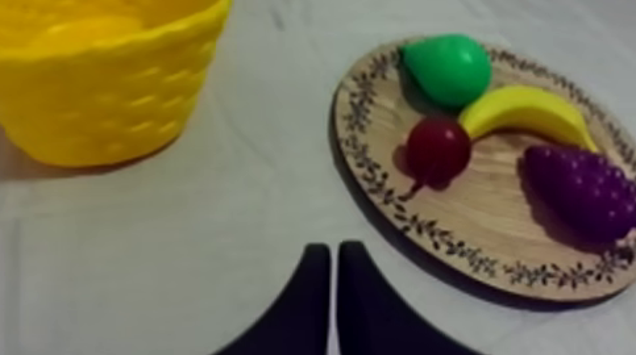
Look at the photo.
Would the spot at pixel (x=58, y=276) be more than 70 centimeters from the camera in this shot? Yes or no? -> no
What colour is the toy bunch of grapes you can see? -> Purple
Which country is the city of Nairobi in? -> Kenya
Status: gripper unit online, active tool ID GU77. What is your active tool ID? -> GU77
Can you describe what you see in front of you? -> I see a round wooden plate with a leafy border holding toy produce, including a banana and grapes, next to a yellow basket on a pale cloth, with my dark gripper tips at the bottom.
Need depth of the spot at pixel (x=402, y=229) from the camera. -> about 34.1 centimeters
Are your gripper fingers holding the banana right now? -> No
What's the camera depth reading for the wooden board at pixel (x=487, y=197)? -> about 39.0 centimeters
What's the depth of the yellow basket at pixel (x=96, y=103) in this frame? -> about 29.0 centimeters
